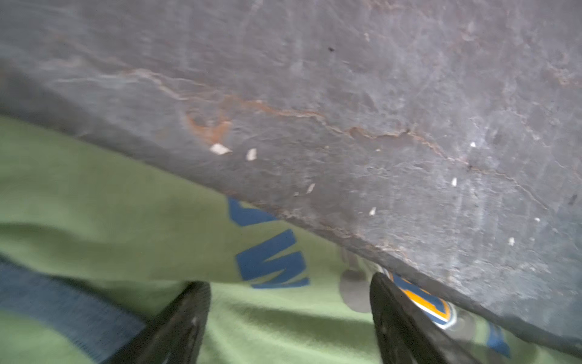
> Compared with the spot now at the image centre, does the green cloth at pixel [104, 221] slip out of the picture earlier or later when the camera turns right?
Earlier
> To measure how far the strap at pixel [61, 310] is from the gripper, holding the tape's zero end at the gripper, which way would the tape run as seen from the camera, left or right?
Left
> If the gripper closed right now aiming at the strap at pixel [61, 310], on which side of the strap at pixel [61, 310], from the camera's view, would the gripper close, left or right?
Right
